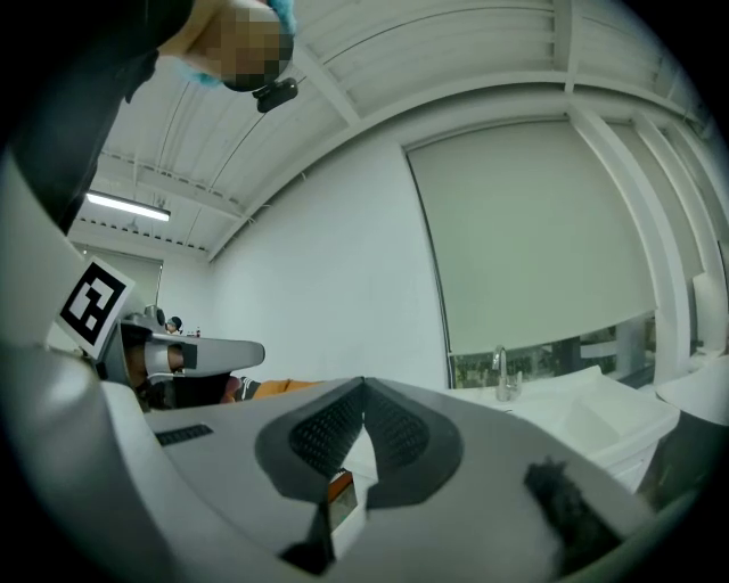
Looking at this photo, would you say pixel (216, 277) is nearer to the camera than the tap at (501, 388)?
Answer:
Nope
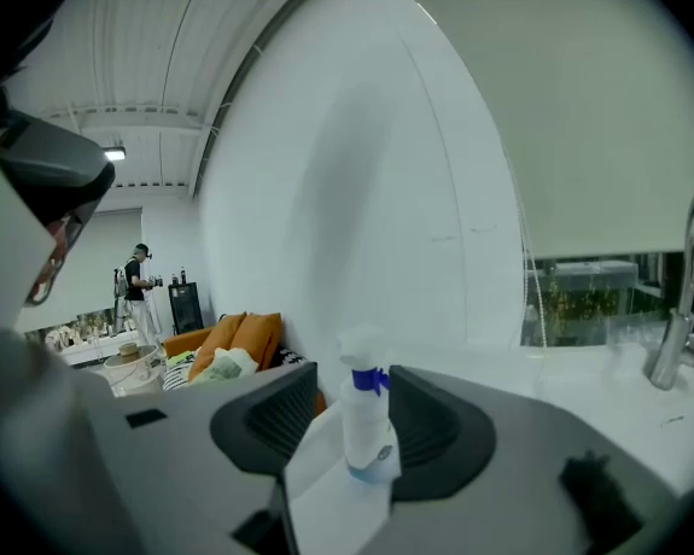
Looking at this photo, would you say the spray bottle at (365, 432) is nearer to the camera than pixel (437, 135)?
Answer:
Yep
